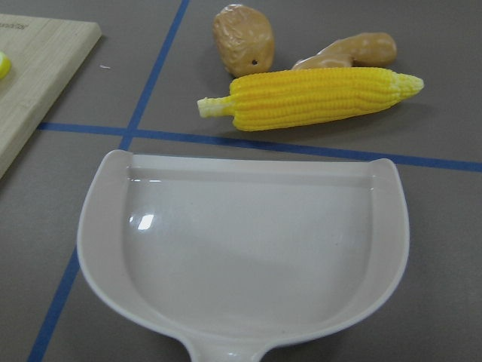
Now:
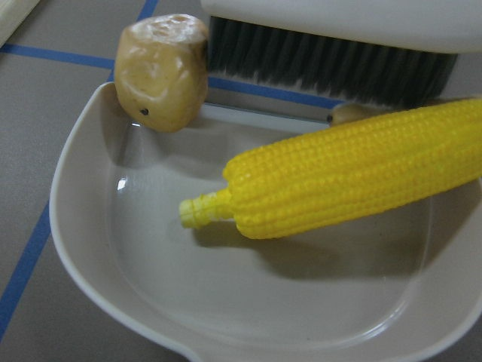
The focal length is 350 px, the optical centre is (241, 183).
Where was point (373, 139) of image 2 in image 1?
moved
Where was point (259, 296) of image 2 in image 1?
[238, 306]
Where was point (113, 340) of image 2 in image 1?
[127, 345]
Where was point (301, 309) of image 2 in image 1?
[271, 314]
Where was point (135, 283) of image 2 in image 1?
[143, 301]
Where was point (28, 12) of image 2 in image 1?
[57, 96]
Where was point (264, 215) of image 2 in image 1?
moved
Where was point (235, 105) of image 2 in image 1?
[219, 156]
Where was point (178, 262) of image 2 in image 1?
[175, 283]
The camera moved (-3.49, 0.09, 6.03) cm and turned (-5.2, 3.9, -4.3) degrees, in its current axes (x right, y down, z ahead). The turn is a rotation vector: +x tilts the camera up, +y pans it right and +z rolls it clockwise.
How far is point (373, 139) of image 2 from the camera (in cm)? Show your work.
Same point in image 1: it moved, so can't triangulate
Depth by eye ≈ 17.3 cm
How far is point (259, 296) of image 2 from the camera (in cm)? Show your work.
Same point in image 1: (238, 306)
Lens distortion: small
Corrected for the turn = (238, 306) rotated by (5.2, -3.9, 4.3) degrees = (207, 270)
Disparity in x = 207 - 259 = -52 px
Pixels from centre = 207 - 241 = -34 px
Depth = (focal length × move right - pixels from centre × move ahead) / disparity = (350 × (-3.49) - (-34) × 6.03) / (-52) = (-1221.5 - (-205.02)) / (-52) = -1016.48 / (-52) = 19.5 cm
